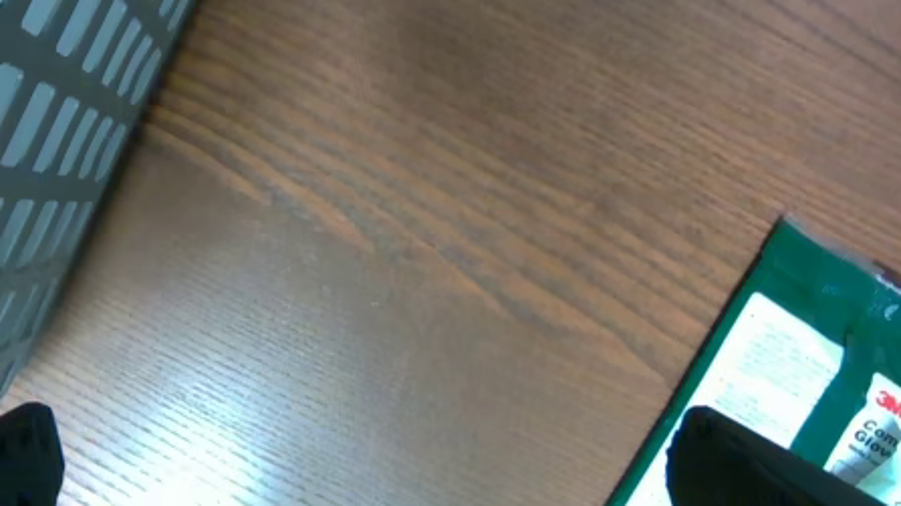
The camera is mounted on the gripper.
The lateral move that lines the hand up with the green package at (x=835, y=363) is 23.7 cm to the right.
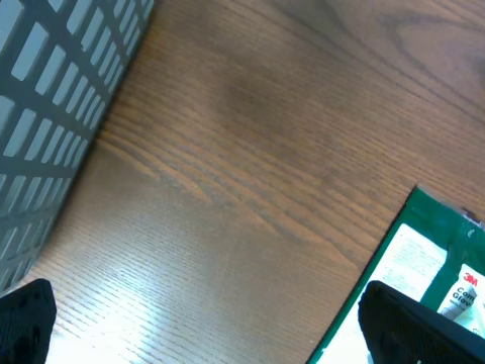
The lateral move that lines the hand up with the green package at (x=443, y=259) is 23.7 cm to the right.
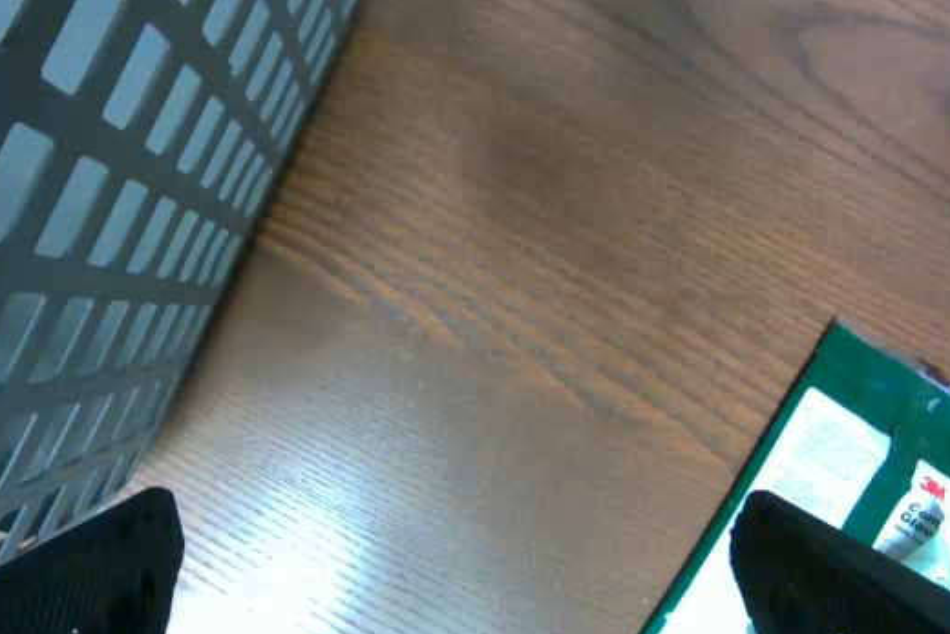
The lateral move that lines the hand up with the green package at (x=883, y=452) is 23.7 cm to the right.
